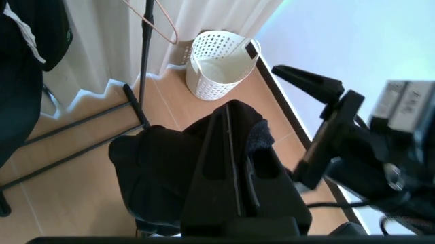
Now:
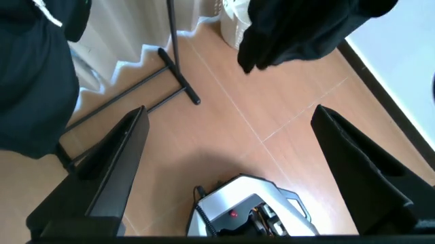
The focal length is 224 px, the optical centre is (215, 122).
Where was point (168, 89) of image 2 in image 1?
[126, 124]
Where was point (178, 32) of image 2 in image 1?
[147, 74]
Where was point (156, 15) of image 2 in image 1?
[129, 57]
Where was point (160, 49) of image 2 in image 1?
[126, 85]
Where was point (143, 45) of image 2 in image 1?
[110, 80]
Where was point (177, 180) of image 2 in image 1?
[120, 217]
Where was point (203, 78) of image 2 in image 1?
[163, 118]
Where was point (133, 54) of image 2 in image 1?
[98, 86]
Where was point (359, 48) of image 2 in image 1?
[298, 112]
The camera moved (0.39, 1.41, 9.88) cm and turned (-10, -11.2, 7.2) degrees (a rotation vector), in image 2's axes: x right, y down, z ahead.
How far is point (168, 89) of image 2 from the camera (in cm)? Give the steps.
Match in image 1: (126, 124)
Lens distortion: small
Corrected for the turn = (126, 124) rotated by (10, 11.2, -7.2) degrees = (172, 94)
Parallax in y = 94 − 89 = 5 px, too small to triangulate
Depth ≈ 129.6 cm
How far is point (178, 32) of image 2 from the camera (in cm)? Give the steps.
Match in image 1: (147, 74)
Lens distortion: small
Corrected for the turn = (147, 74) rotated by (10, 11.2, -7.2) degrees = (183, 41)
Parallax in y = 41 − 32 = 9 px, too small to triangulate
Depth ≈ 136.8 cm
